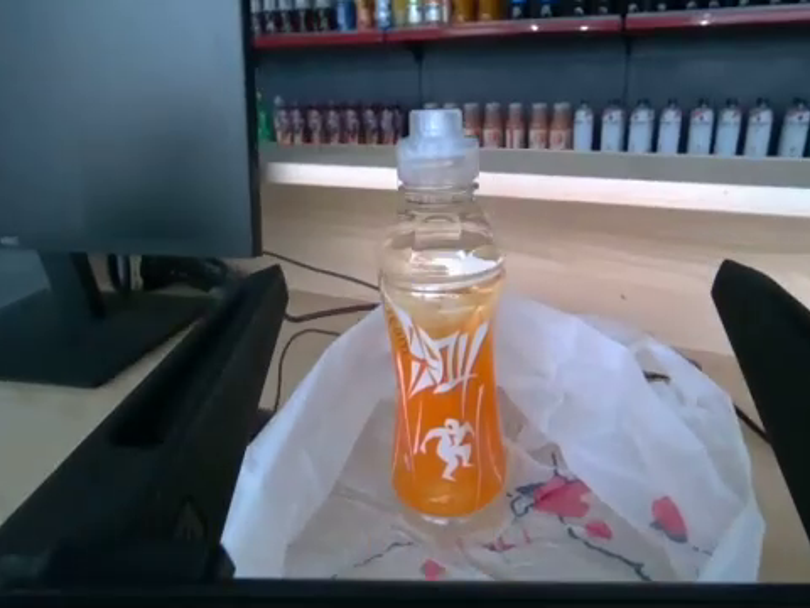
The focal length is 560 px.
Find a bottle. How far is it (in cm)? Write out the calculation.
Location: (442, 401)
Endpoints: (438, 113), (445, 522)
Size in the image = sqrt((445 - 438)^2 + (522 - 113)^2) = 409 px
True size ≈ 22.4 cm
Distance from the camera = focal length * true size / size in the image = 560 * 22.4 / 409 = 30.7 cm
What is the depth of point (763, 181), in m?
0.37
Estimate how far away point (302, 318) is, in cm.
60.8
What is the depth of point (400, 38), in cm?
176.0
